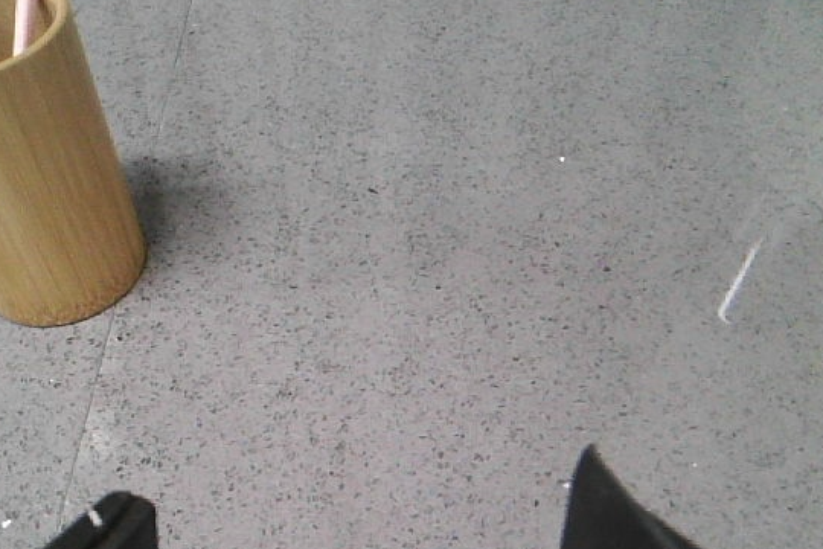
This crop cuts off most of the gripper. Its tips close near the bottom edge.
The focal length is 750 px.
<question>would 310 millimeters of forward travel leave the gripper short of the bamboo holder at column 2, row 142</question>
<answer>No.</answer>
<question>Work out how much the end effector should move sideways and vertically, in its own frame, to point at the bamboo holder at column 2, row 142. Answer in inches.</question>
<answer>Left by 5.0 inches, up by 1.6 inches.</answer>
